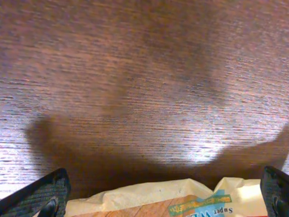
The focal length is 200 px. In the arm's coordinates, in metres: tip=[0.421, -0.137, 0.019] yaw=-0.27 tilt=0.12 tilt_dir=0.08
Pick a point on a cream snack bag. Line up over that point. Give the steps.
Cream snack bag: pixel (172, 202)
Where the gripper would land: (160, 146)
Gap right in the image ~ 0.006 m
Gap up in the image ~ -0.028 m
Image right, in the arm's axes = (cos(yaw), sin(yaw)) = (cos(-0.27), sin(-0.27)) = (0.964, -0.267)
Image up, in the arm's axes = (-sin(yaw), cos(yaw)) = (0.267, 0.964)
Move = gap right * image right + gap up * image up = 0.006 * (0.964, -0.267) + (-0.028) * (0.267, 0.964) = (-0.002, -0.029) m
Target = tip + move = (0.421, -0.137) + (-0.002, -0.029) = (0.419, -0.166) m
Length of the move = sqrt((-0.002)**2 + (-0.029)**2) = 0.029 m
Lined up before the move (within 0.02 m)? 0.029 >= 0.02, so no
